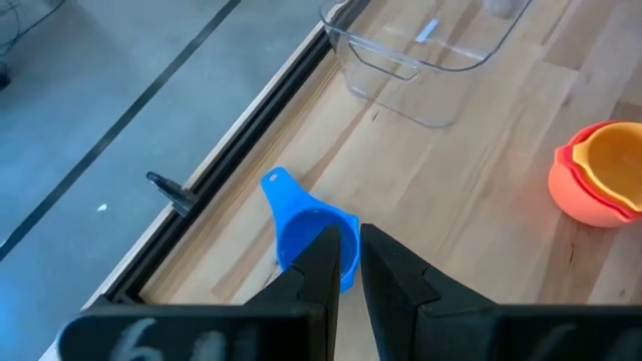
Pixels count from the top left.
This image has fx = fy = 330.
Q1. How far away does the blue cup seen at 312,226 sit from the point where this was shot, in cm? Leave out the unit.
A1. 31.6

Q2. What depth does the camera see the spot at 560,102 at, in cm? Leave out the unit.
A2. 34.7

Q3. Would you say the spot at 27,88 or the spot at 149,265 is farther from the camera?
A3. spot at 27,88

